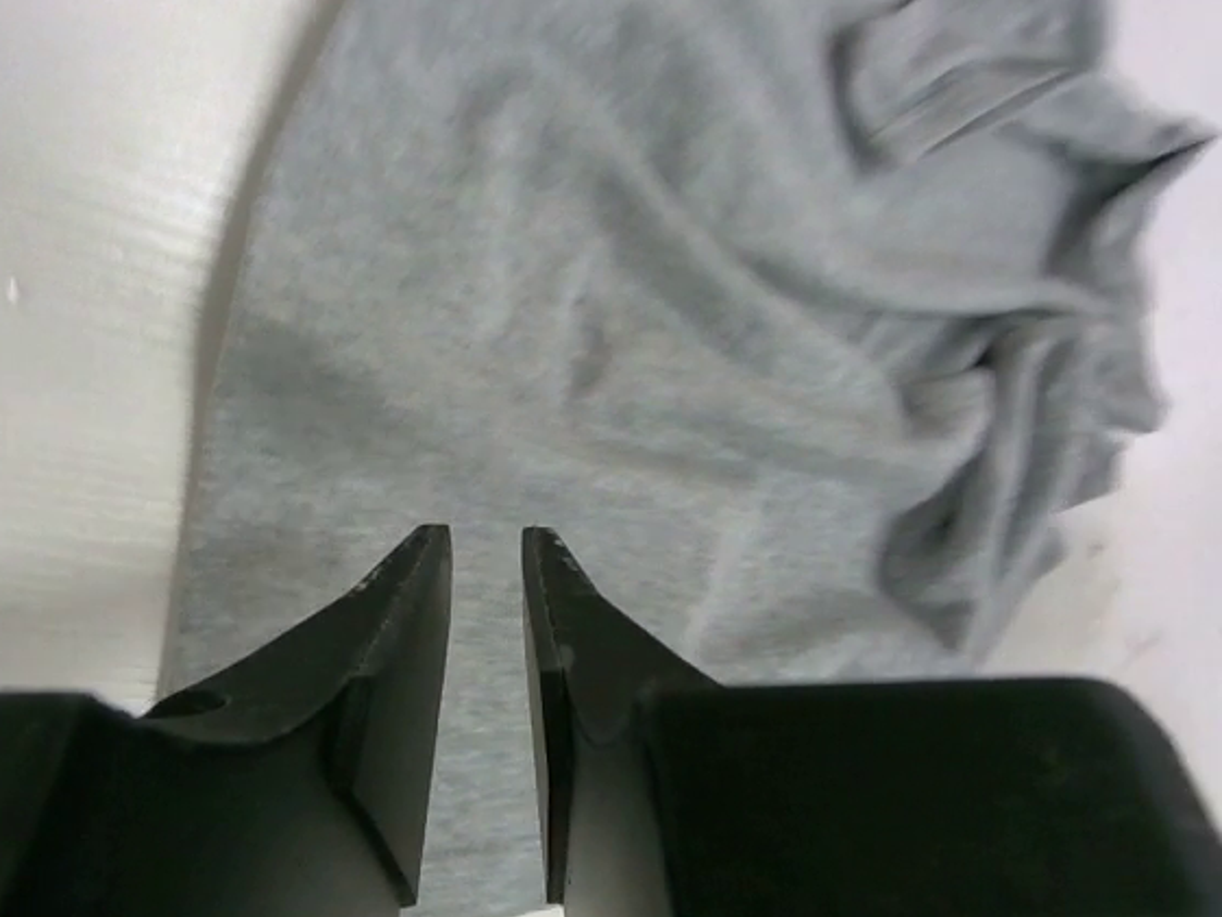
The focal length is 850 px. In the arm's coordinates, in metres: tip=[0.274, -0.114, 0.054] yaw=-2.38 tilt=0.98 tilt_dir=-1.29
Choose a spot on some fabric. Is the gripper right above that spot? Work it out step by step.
Fabric: at (695, 245)
Spot straight below the gripper: (370, 519)
Error right in the image ~ 0.095 m
Error up in the image ~ 0.069 m
Image right, in the arm's axes = (cos(yaw), sin(yaw)) = (cos(-2.38), sin(-2.38)) = (-0.724, -0.690)
Image up, in the arm's axes = (-sin(yaw), cos(yaw)) = (0.690, -0.724)
Move = error right * image right + error up * image up = 0.095 * (-0.724, -0.690) + 0.069 * (0.690, -0.724) = (-0.021, -0.116) m
New position = tip + move = (0.274, -0.114) + (-0.021, -0.116) = (0.253, -0.230) m
Length of the move = sqrt((-0.021)**2 + (-0.116)**2) = 0.118 m
Lined up (within 0.02 m)? 0.118 >= 0.02, so no
